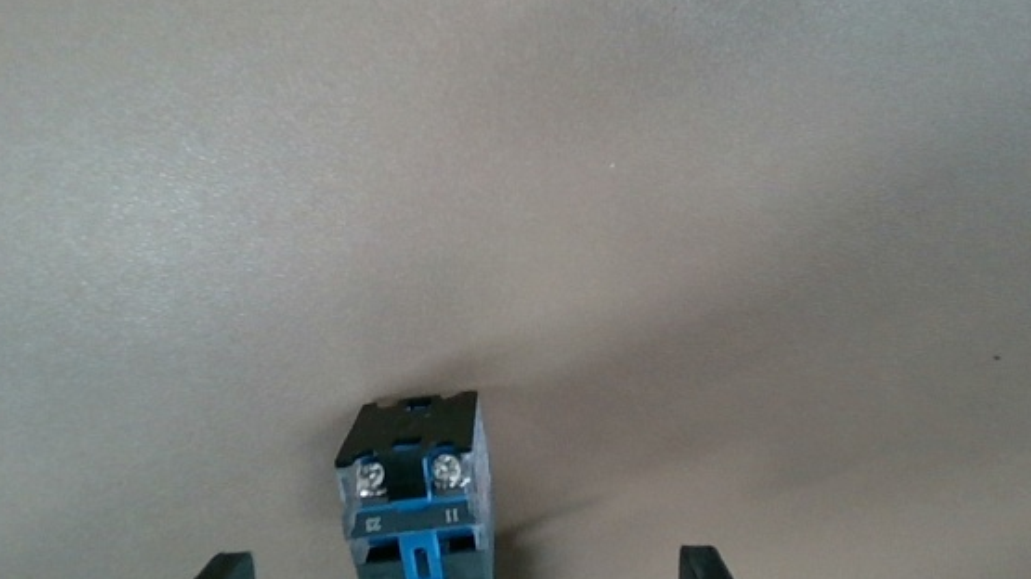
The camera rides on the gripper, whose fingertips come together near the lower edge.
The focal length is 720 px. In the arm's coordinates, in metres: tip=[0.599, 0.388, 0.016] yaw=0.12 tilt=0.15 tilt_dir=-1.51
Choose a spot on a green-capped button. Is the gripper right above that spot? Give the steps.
Green-capped button: pixel (424, 537)
Spot straight below the gripper: (471, 565)
Error right in the image: about -0.008 m
Error up in the image: about 0.017 m
Image right, in the arm's axes = (cos(yaw), sin(yaw)) = (cos(0.12), sin(0.12)) = (0.993, 0.120)
Image up, in the arm's axes = (-sin(yaw), cos(yaw)) = (-0.120, 0.993)
Move = error right * image right + error up * image up = -0.008 * (0.993, 0.120) + 0.017 * (-0.120, 0.993) = (-0.010, 0.016) m
New position = tip + move = (0.599, 0.388) + (-0.010, 0.016) = (0.589, 0.404) m
Length of the move = sqrt((-0.010)^2 + 0.016^2) = 0.019 m
Lined up (within 0.02 m)? 0.019 < 0.02, so yes
